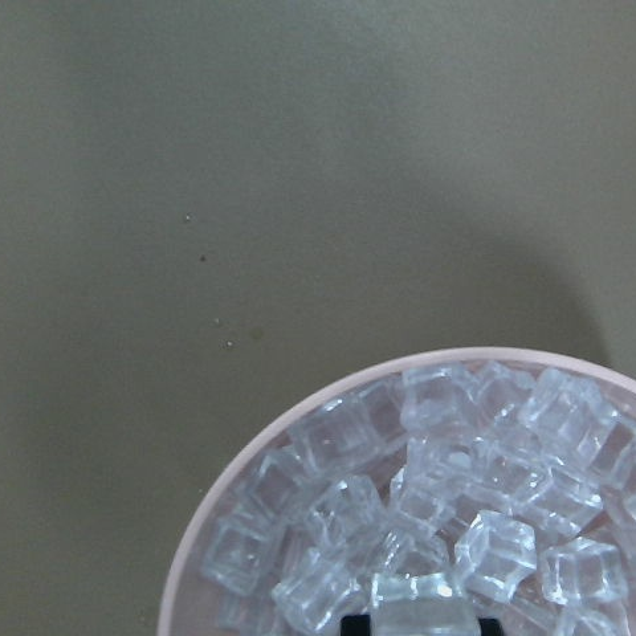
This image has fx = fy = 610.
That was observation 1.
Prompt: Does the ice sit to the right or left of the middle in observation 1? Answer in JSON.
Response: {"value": "right"}

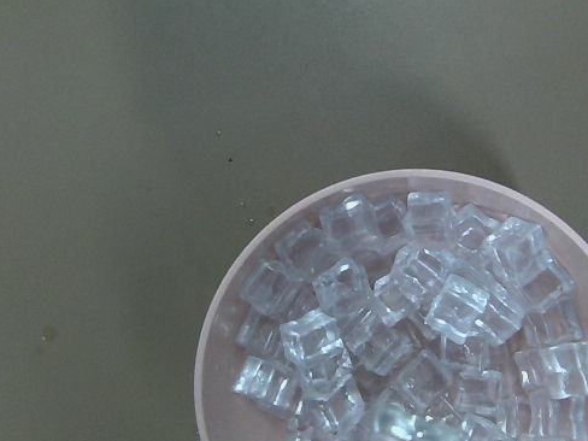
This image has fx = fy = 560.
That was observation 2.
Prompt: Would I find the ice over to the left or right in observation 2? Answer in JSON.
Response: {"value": "right"}

